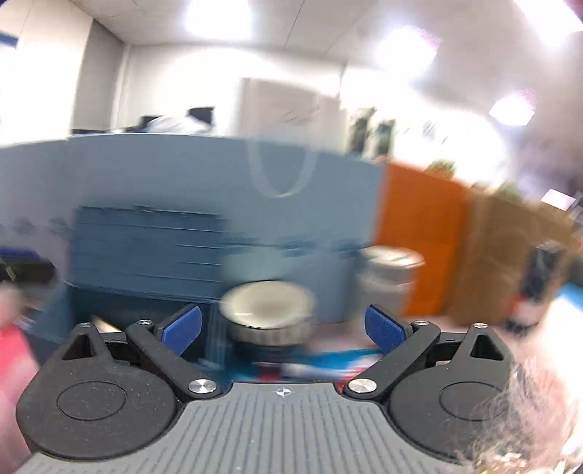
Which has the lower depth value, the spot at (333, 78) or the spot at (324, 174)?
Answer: When the spot at (333, 78) and the spot at (324, 174) are compared by distance to the camera, the closer is the spot at (324, 174).
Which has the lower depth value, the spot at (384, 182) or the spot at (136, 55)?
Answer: When the spot at (384, 182) and the spot at (136, 55) are compared by distance to the camera, the closer is the spot at (384, 182).
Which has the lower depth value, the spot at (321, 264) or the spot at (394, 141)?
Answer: When the spot at (321, 264) and the spot at (394, 141) are compared by distance to the camera, the closer is the spot at (321, 264).
